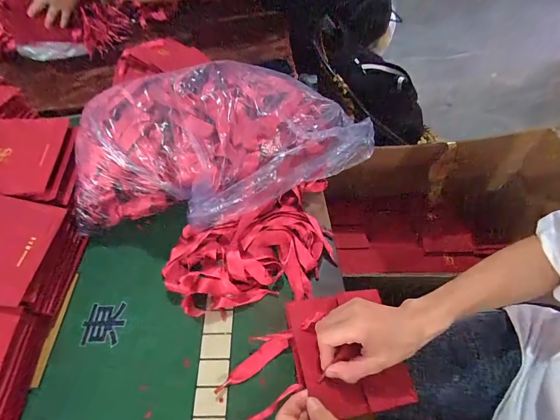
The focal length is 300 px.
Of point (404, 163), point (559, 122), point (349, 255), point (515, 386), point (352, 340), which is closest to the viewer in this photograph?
point (352, 340)

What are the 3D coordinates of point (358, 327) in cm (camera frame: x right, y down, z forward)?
(8.5, 12.8, 32.3)

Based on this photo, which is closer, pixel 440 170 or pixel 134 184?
pixel 134 184

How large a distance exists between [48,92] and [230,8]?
52.2 centimetres

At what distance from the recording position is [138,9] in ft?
2.77

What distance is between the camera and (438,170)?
2.408ft

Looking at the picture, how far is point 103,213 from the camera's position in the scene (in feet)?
1.50

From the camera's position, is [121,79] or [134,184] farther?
[121,79]

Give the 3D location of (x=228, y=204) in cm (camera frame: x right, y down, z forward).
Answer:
(-6.8, -0.7, 39.3)

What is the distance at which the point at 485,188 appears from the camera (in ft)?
2.49

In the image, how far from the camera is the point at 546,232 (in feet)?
1.20

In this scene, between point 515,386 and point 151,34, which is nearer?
point 515,386

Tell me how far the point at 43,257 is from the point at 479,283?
0.56m

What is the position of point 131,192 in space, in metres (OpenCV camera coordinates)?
(-0.223, -0.026, 0.448)

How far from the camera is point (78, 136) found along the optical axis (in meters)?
0.44

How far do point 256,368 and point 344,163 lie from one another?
31.6 centimetres

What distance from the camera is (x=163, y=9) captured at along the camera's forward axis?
2.740 feet

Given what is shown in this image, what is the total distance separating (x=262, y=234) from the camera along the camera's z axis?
0.45m

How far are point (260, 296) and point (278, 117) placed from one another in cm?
24.5

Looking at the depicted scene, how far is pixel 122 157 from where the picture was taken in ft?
1.34

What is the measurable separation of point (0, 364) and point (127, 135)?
0.30m

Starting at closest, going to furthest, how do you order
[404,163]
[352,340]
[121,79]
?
[352,340]
[121,79]
[404,163]

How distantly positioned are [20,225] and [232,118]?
12.60 inches
